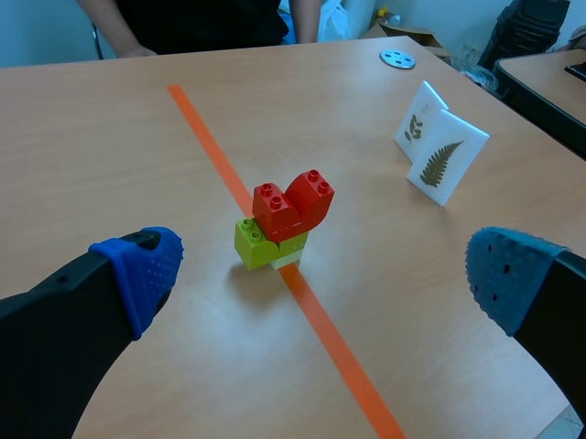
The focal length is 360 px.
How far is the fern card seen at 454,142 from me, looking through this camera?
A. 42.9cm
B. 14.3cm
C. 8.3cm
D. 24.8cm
A
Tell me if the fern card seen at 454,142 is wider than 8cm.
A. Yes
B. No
B
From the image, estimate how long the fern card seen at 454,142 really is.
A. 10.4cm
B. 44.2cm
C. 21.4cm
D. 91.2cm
A
